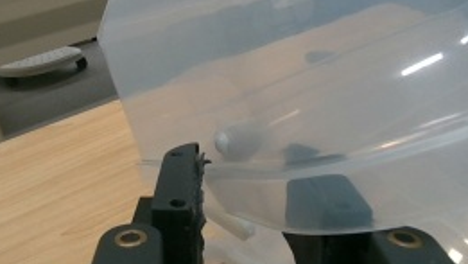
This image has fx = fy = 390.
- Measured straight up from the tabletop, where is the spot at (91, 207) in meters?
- 0.000 m
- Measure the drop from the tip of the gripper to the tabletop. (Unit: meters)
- 0.187 m
